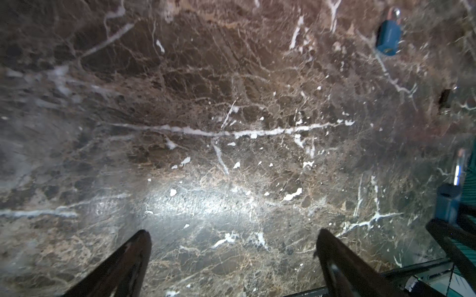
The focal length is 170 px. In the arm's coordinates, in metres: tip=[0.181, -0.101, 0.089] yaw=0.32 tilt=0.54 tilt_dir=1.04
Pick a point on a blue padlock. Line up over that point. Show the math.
Blue padlock: pixel (390, 32)
Where the gripper would land: (197, 188)
Gap right in the picture ≈ 0.283 m
Gap up in the picture ≈ 0.182 m
Picture right, in the arm's axes = (cos(yaw), sin(yaw)) = (cos(0.32), sin(0.32)) = (0.949, 0.315)
Picture up, in the arm's axes = (-sin(yaw), cos(yaw)) = (-0.315, 0.949)
Move = gap right · picture right + gap up · picture up = 0.283 · (0.949, 0.315) + 0.182 · (-0.315, 0.949) = (0.211, 0.262) m
Target = tip + move = (0.181, -0.101) + (0.211, 0.262) = (0.392, 0.161) m
Length of the move = √(0.211² + 0.262²) = 0.336 m
Lined up already (within 0.02 m)? 0.336 ≥ 0.02, so no
